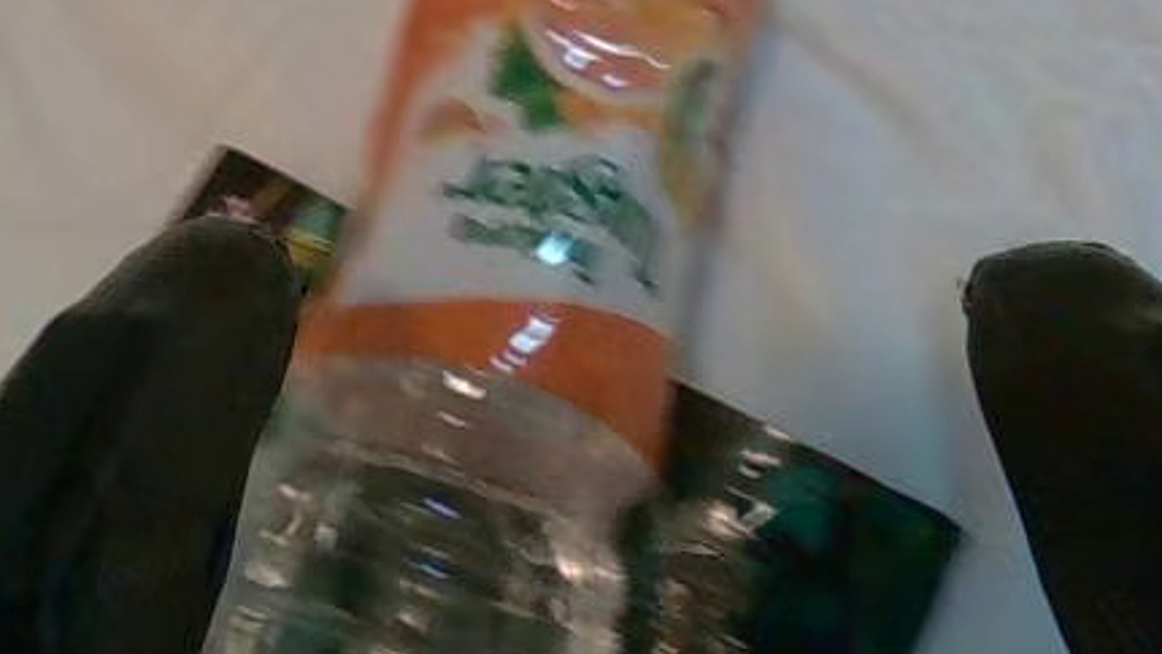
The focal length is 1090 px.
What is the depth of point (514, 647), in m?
0.13
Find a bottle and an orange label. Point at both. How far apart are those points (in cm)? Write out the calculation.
Bottle: at (520, 201), depth: about 15.2 cm
Orange label: at (579, 22), depth: about 16.1 cm
Offset across the image: about 2.8 cm
Depth offset = 16.1 - 15.2 = 0.9 cm
Distance = sqrt(offset across the image^2 + depth offset^2) = sqrt(2.8^2 + 0.9^2) = 2.9 cm
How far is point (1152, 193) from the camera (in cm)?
18.9
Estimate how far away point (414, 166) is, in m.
0.16
